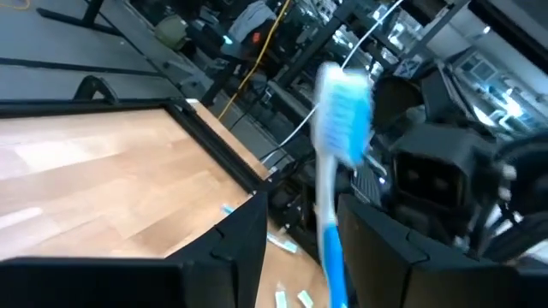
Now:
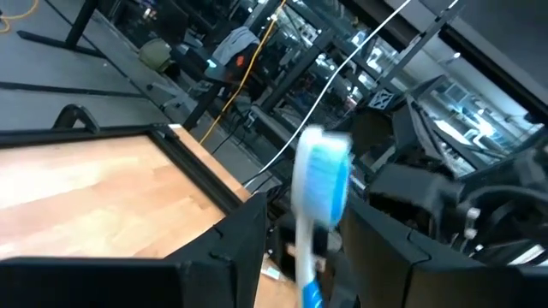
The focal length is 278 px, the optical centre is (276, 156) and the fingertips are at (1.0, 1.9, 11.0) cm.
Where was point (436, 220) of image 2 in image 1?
[467, 178]
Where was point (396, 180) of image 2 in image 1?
[426, 139]
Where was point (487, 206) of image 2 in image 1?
[528, 168]
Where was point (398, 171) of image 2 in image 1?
[429, 128]
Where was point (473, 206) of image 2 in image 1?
[510, 165]
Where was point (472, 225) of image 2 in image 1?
[507, 185]
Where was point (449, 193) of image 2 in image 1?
[483, 151]
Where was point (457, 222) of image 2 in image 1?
[490, 180]
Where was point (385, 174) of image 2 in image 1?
[414, 132]
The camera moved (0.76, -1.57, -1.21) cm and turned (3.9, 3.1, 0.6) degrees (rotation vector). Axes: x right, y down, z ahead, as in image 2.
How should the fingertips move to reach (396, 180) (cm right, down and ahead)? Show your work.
In image 1: (426, 139)
Lens distortion: small
With the camera's turn undone = (426, 139) rotated by (-3.9, -3.1, -0.6) degrees = (407, 157)
Shift in y = 157 - 180 = -23 px
Pixels from centre = 157 - 156 = 1 px
Depth = (focal length * move down - pixels from centre * move ahead) / shift = (278 * (-1.57) - 1 * (-1.21)) / (-23) = (-436.46 - (-1.21)) / (-23) = -435.25 / (-23) = 18.9 cm
Right of the camera = (x - centre x) * depth / focal length = (396 - 276) * 18.9 / 278 = 8.2 cm
Down from the camera = (y - centre y) * depth / focal length = (180 - 156) * 18.9 / 278 = 1.6 cm
From the fingertips = (right, down, depth) - fingertips = (8.2, 1.6, 18.9) - (1.0, 1.9, 11.0) = (7.2, -0.3, 7.9) cm
Between the fingers? no
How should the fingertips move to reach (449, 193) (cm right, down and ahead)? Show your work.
In image 1: (483, 151)
Lens distortion: small
With the camera's turn undone = (483, 151) rotated by (-3.9, -3.1, -0.6) degrees = (461, 168)
Shift in y = 168 - 193 = -25 px
Pixels from centre = 168 - 156 = 12 px
Depth = (focal length * move down - pixels from centre * move ahead) / shift = (278 * (-1.57) - 12 * (-1.21)) / (-25) = (-436.46 - (-14.52)) / (-25) = -421.94 / (-25) = 16.9 cm
Right of the camera = (x - centre x) * depth / focal length = (449 - 276) * 16.9 / 278 = 10.5 cm
Down from the camera = (y - centre y) * depth / focal length = (193 - 156) * 16.9 / 278 = 2.2 cm
From the fingertips = (right, down, depth) - fingertips = (10.5, 2.2, 16.9) - (1.0, 1.9, 11.0) = (9.5, 0.3, 5.9) cm
Between the fingers? no
